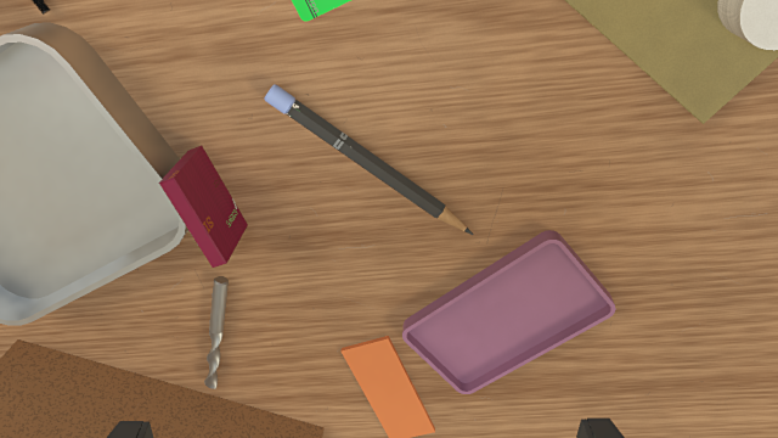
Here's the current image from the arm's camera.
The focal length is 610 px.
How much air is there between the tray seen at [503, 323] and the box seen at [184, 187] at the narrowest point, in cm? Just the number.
11.9
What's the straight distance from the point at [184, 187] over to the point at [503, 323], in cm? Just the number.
21.4
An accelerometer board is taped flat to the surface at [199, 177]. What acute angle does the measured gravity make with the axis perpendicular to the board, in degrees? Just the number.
90
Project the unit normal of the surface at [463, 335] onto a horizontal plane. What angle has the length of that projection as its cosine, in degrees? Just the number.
90
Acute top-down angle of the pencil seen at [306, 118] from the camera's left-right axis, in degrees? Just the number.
36
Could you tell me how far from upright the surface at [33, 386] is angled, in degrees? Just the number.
0
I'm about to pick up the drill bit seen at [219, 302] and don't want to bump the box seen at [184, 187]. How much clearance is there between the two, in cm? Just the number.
3.8
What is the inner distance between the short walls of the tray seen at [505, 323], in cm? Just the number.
11.5
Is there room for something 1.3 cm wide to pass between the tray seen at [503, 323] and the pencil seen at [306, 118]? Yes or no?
yes
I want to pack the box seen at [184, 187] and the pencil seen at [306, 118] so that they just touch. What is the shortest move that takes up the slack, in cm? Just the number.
5.1
